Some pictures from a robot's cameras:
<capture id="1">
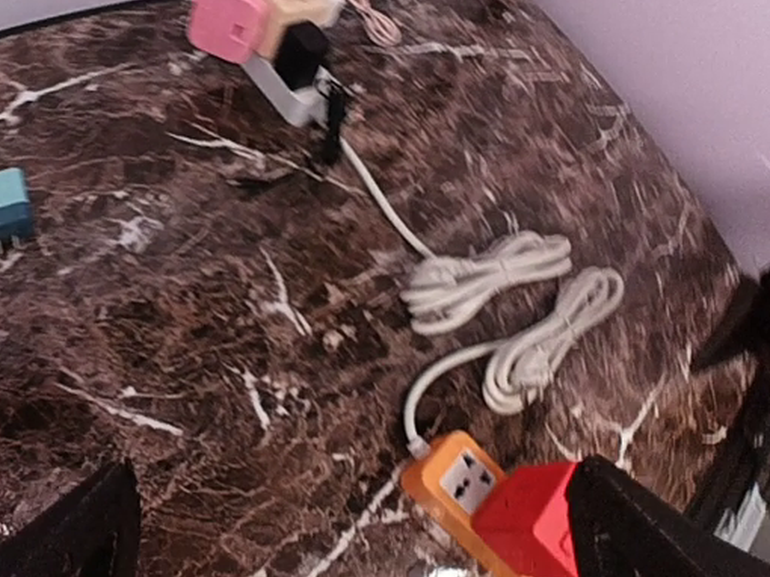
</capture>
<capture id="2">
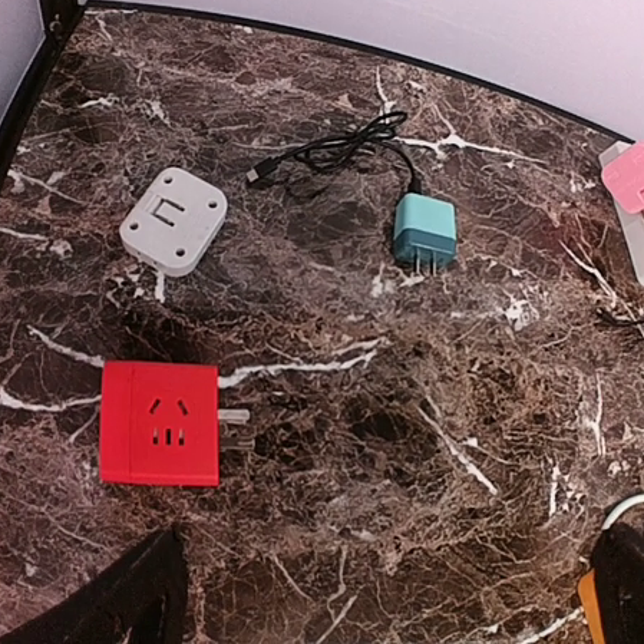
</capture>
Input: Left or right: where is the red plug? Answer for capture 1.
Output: right
